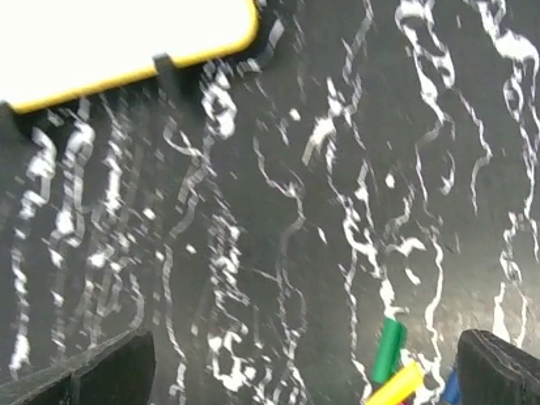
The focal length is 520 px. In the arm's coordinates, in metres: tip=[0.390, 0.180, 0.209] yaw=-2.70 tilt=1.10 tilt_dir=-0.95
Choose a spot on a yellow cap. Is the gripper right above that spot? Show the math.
Yellow cap: at (408, 379)
Going straight down, the gripper lands at: (407, 359)
Offset right in the picture ≈ 0.002 m
Offset up in the picture ≈ -0.013 m
Picture right, in the arm's axes = (cos(yaw), sin(yaw)) = (cos(-2.70), sin(-2.70)) = (-0.904, -0.427)
Picture up, in the arm's axes = (-sin(yaw), cos(yaw)) = (0.427, -0.904)
Move = offset right * picture right + offset up * picture up = 0.002 * (-0.904, -0.427) + (-0.013) * (0.427, -0.904) = (-0.007, 0.011) m
Goal = tip + move = (0.390, 0.180) + (-0.007, 0.011) = (0.383, 0.191) m
Distance to move = sqrt((-0.007)^2 + 0.011^2) = 0.013 m
Lined up (within 0.02 m)? 0.013 < 0.02, so yes
